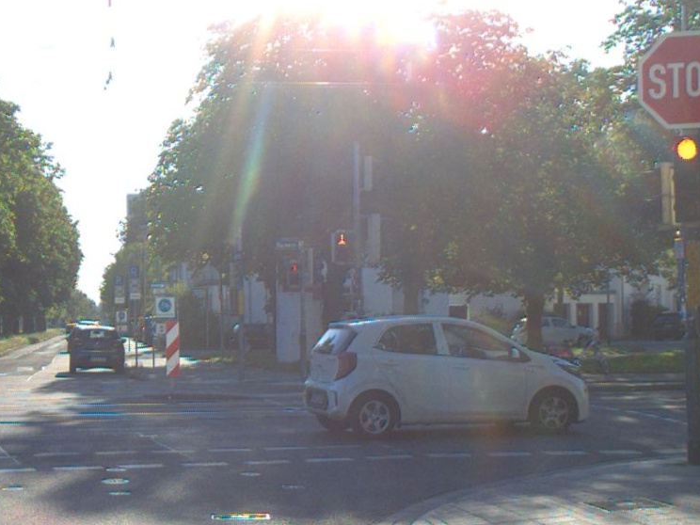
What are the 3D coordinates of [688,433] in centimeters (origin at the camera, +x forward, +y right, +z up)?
(1906, 406, -199)

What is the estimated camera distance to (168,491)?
545 inches

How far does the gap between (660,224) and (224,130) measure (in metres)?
19.9

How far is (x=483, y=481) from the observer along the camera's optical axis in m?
15.0

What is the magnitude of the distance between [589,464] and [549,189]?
74.3 feet

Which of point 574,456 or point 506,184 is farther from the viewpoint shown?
point 506,184

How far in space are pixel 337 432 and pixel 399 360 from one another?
117cm

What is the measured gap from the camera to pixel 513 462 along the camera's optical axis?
1655cm

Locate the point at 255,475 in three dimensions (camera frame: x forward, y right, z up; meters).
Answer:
(15.04, -0.93, -2.02)

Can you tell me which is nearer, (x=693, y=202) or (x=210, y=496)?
(x=210, y=496)

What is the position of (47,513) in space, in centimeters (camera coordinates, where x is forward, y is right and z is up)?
(1226, -247, -197)

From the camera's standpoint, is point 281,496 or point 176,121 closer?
point 281,496

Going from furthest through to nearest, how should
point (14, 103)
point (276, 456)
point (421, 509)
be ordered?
point (14, 103) → point (276, 456) → point (421, 509)

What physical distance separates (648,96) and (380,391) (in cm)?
538

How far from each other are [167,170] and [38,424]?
39794 mm

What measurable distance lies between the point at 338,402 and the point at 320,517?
670cm

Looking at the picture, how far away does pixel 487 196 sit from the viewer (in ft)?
129

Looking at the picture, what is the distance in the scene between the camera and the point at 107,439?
18.5 m

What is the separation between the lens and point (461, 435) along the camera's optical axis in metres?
19.2

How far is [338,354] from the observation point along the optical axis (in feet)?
62.4

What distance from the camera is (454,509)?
1261cm

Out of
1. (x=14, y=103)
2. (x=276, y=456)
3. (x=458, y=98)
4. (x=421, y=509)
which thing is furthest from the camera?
(x=14, y=103)

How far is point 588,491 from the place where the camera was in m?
13.2
